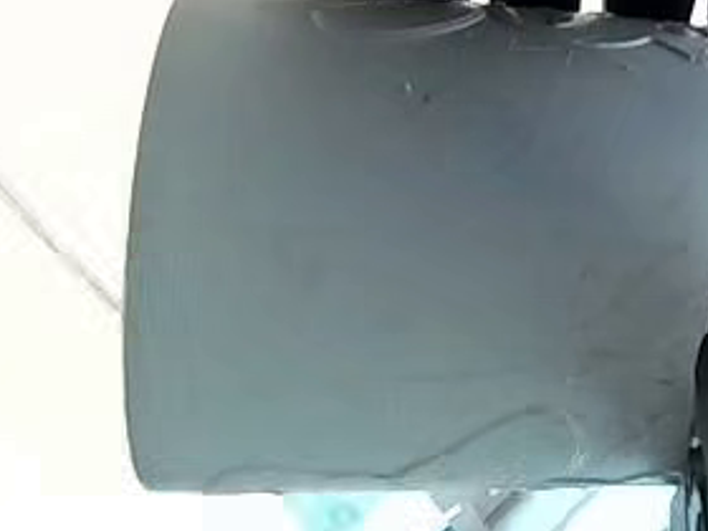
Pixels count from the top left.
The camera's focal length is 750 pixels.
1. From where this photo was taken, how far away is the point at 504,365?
Around 77 mm.
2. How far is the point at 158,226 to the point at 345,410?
Around 27 mm.
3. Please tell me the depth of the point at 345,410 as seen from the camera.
Around 83 mm.
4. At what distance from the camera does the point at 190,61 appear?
Around 85 mm.
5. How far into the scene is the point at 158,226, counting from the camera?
Around 85 mm.
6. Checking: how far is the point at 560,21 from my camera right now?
Around 83 mm.
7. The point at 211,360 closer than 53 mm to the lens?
No.
